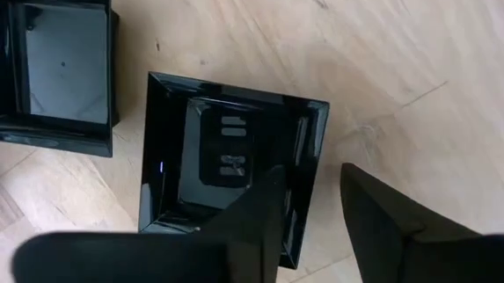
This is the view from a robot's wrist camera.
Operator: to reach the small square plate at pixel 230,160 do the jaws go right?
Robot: no
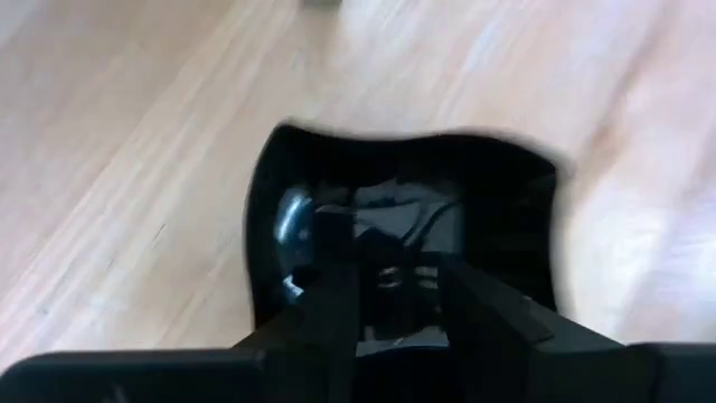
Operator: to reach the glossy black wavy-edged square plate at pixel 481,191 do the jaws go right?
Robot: yes
